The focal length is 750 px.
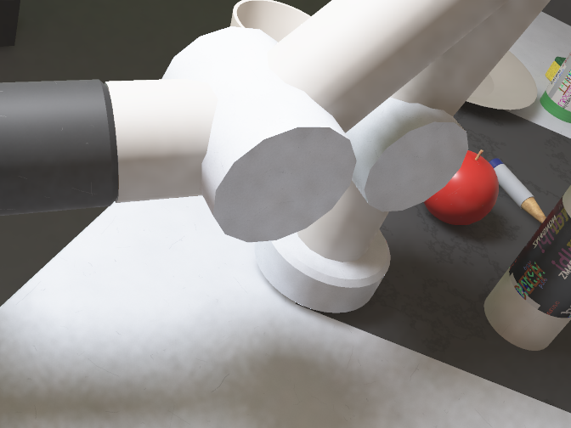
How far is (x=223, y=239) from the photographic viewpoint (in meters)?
0.56

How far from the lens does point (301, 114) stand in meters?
0.34

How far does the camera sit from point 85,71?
2.18 m

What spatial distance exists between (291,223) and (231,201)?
0.140ft

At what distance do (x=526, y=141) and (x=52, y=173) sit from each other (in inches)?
25.27

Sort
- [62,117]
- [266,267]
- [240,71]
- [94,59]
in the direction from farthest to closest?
1. [94,59]
2. [266,267]
3. [240,71]
4. [62,117]

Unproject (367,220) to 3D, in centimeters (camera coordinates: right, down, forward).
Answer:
(5.5, 0.4, 50.2)

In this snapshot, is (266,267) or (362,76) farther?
(266,267)

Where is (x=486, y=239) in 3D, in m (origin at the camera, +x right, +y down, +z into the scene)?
(0.180, 0.023, 0.672)

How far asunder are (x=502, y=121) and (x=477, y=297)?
324 millimetres

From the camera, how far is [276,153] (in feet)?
1.10

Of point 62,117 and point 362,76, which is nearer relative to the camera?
point 62,117

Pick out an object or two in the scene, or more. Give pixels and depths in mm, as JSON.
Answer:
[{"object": "marker", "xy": [517, 190], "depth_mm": 726}]

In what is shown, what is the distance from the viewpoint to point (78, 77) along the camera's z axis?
214.4cm

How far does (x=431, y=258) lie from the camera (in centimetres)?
62.3

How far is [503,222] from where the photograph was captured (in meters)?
0.70

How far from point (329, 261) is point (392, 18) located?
0.21 meters

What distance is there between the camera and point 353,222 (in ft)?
1.65
